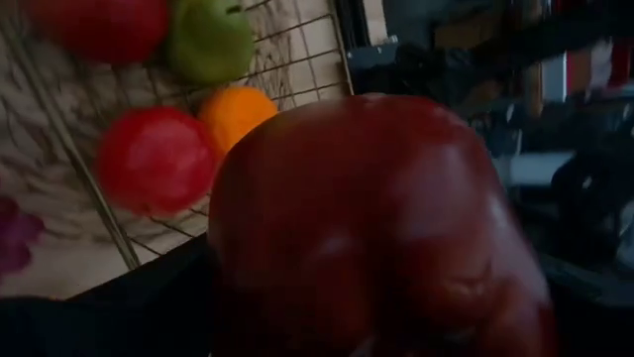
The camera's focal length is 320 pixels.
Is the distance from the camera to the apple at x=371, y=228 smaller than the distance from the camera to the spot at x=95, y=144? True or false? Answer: true
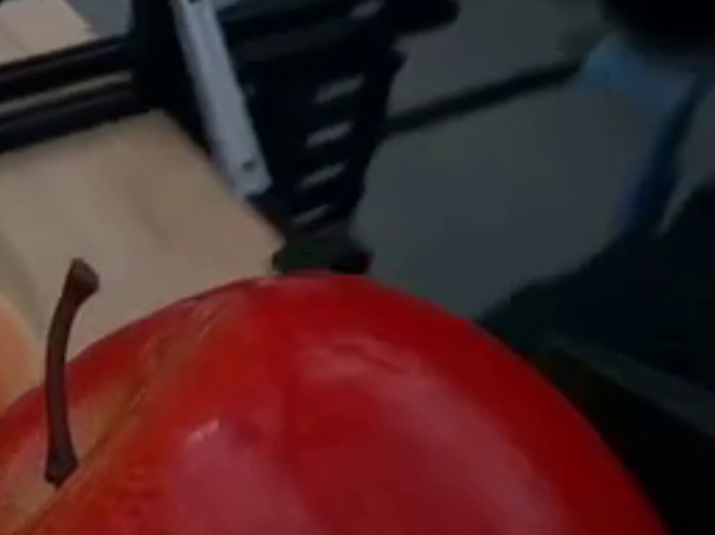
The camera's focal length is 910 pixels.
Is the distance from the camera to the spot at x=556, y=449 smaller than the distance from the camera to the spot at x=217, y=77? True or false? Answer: true
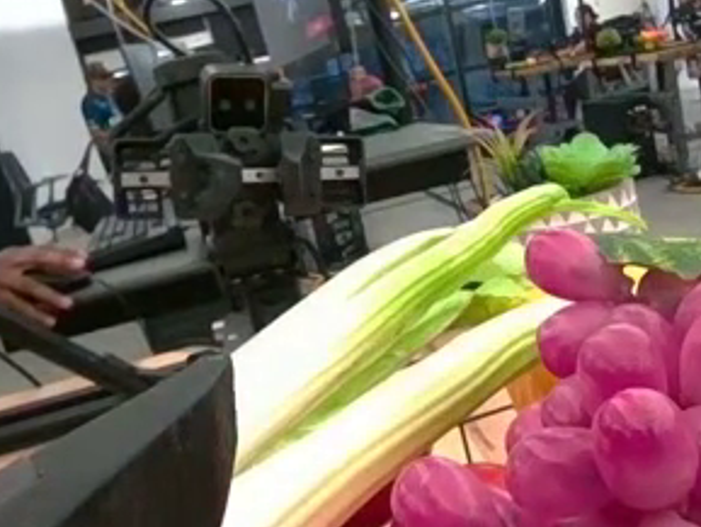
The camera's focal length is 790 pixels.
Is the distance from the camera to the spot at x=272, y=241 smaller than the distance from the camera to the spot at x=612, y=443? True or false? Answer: false
